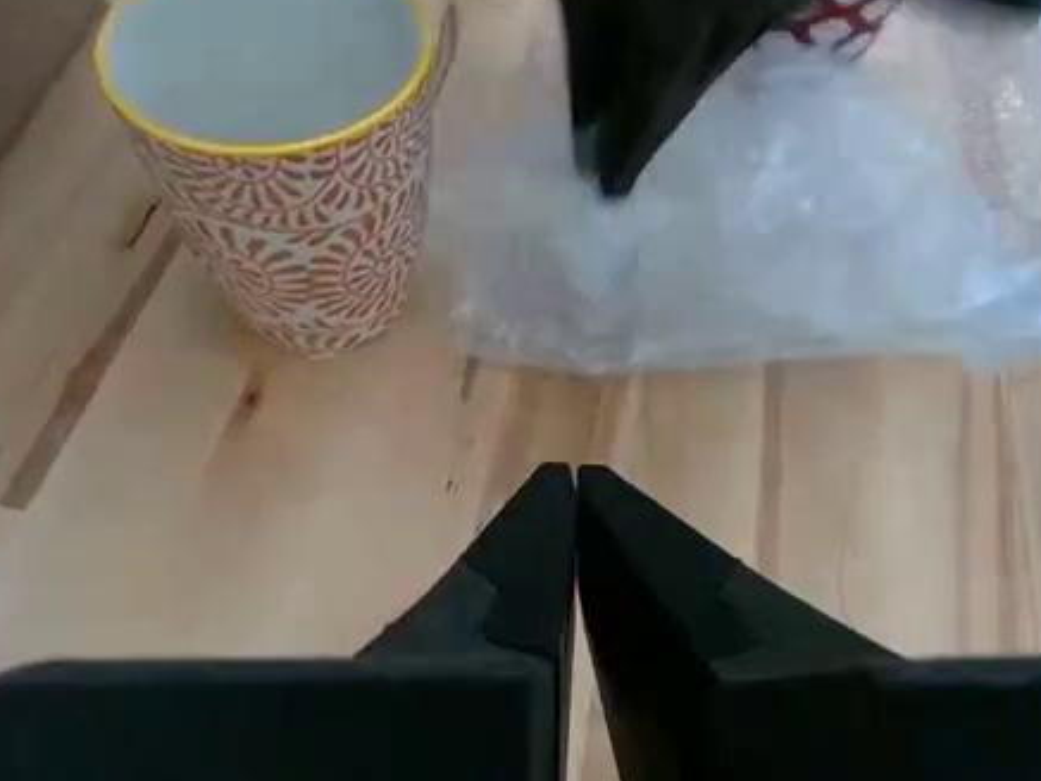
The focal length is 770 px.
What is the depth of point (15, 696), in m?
0.034
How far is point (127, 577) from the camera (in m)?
0.221
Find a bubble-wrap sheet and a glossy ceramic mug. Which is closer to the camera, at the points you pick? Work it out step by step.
Bubble-wrap sheet: at (877, 205), depth ≈ 31.4 cm
Glossy ceramic mug: at (270, 70), depth ≈ 21.7 cm
Comparison: 21.7 < 31.4
Answer: glossy ceramic mug
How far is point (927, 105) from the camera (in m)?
0.361
